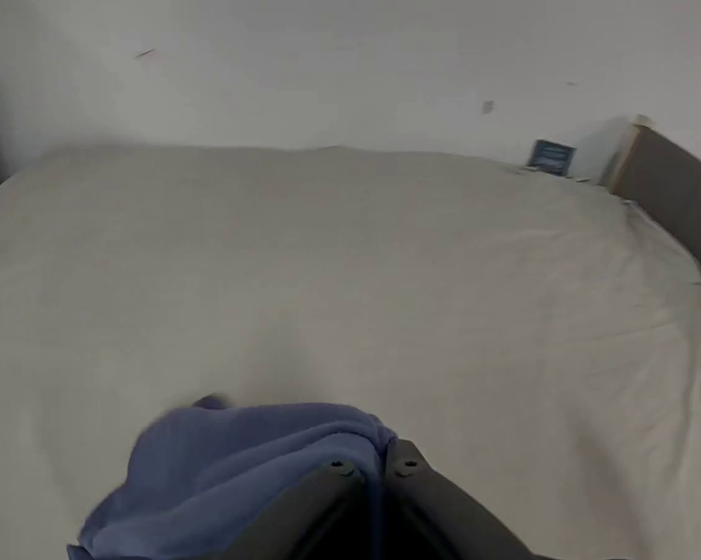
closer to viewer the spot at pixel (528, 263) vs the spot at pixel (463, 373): spot at pixel (463, 373)
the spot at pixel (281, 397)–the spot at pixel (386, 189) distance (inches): 21
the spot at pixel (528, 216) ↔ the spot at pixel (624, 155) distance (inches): 27
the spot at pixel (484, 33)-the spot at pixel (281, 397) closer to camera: spot at pixel (281, 397)
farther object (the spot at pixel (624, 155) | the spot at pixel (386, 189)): spot at pixel (624, 155)
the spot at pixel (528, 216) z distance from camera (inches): 29
